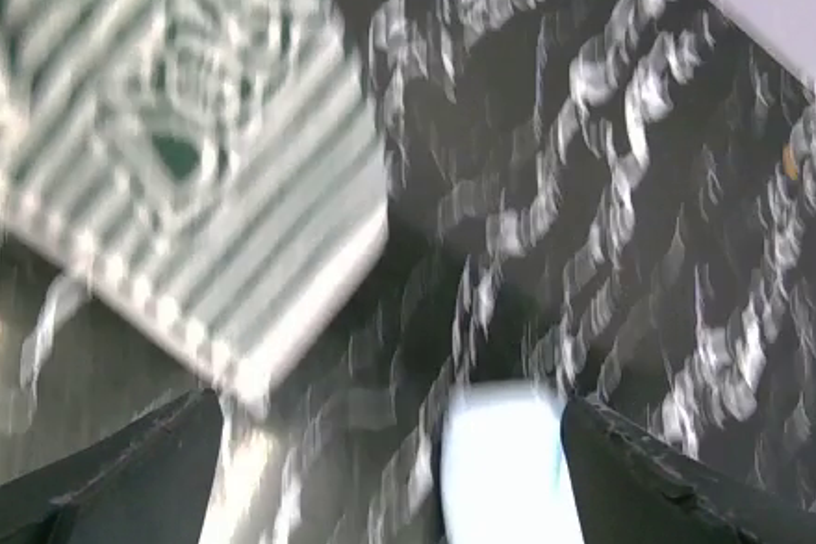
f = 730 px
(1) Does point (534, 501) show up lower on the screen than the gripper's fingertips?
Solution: yes
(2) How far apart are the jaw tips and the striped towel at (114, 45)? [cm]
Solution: 24.0
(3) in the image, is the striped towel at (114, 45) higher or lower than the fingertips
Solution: higher
